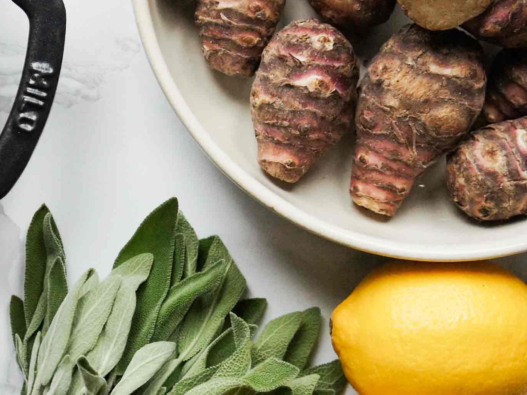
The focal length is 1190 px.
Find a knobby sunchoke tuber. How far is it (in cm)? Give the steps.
Pixel: (412, 111)
Edge pixels: (364, 206), (455, 31)
Size in pixels = √((455 − 364)² + (206 − 31)²) = 197 px
True size ≈ 6.6 cm
Depth = focal length × true size ÷ size in pixels = 1190 × 6.6 ÷ 197 = 39.9 cm
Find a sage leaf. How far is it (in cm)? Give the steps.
Pixel: (158, 276)
Edge pixels: (122, 369), (164, 202)
Size in pixels = √((164 − 122)² + (369 − 202)²) = 172 px
True size ≈ 6.2 cm
Depth = focal length × true size ÷ size in pixels = 1190 × 6.2 ÷ 172 = 42.9 cm
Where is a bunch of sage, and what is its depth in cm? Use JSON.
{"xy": [147, 389], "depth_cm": 41.7}
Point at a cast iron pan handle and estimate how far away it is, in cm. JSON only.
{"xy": [27, 93], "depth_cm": 39.4}
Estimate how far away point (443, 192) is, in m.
0.43
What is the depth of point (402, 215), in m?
0.42
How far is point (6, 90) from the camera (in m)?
0.45
